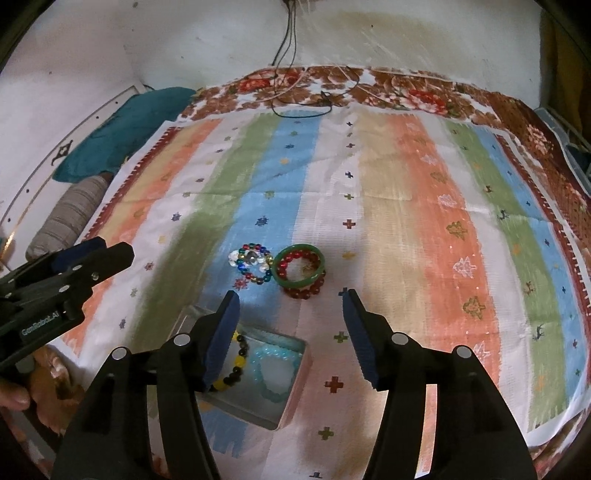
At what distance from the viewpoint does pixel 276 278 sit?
0.29m

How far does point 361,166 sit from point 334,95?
0.42 m

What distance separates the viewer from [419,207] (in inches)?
13.43

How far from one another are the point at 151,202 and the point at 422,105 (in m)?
0.86

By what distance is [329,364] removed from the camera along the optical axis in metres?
0.23

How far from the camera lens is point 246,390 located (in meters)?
0.22

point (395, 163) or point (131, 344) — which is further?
point (395, 163)

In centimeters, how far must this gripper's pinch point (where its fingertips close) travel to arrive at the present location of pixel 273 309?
16.1

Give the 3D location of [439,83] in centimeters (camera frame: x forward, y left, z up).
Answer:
(60.3, -57.7, 63.0)

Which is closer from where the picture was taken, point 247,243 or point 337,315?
point 337,315

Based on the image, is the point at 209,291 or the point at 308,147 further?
the point at 308,147

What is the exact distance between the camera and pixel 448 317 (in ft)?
0.76

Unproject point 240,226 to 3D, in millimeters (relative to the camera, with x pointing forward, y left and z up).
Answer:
(372, 91, 25)

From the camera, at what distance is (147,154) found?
2.085ft

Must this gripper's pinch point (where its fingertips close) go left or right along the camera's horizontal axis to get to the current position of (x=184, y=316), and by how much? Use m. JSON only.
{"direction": "left", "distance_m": 0.123}

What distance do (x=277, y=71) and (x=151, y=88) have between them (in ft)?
2.41

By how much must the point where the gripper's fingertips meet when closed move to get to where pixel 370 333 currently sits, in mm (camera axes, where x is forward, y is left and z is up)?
(-47, -29, -1)

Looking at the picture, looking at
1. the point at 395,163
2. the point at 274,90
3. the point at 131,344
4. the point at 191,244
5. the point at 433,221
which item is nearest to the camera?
the point at 131,344

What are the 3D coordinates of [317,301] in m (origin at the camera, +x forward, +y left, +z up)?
(0.277, -0.029, -0.075)

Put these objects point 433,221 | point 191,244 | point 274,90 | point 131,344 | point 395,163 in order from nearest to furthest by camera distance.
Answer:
point 131,344
point 433,221
point 191,244
point 395,163
point 274,90

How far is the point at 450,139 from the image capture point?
1.524 ft

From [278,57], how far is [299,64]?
0.09 meters

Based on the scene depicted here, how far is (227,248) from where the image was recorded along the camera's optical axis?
13.69 inches

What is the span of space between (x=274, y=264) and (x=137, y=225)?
34.1 centimetres

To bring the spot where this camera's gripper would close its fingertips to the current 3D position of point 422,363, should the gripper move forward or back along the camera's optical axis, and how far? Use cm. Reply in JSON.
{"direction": "back", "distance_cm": 6.8}

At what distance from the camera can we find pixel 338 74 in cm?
69.6

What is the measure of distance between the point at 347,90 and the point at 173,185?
642 millimetres
